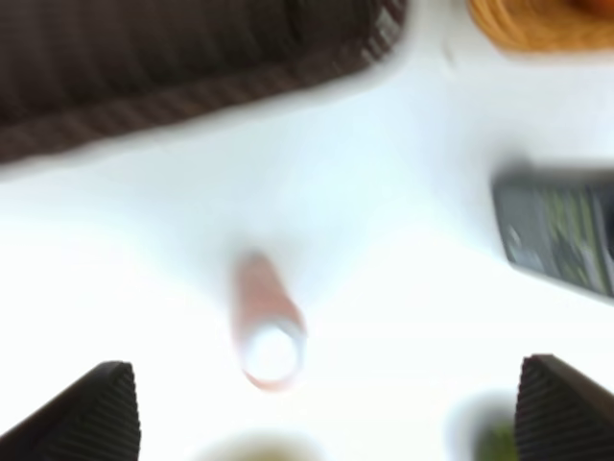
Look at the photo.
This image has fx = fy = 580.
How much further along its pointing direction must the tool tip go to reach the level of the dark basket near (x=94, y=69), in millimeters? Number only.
206
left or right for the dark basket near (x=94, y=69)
left
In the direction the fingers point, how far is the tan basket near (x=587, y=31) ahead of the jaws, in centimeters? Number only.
19.3
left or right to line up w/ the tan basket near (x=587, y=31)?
right
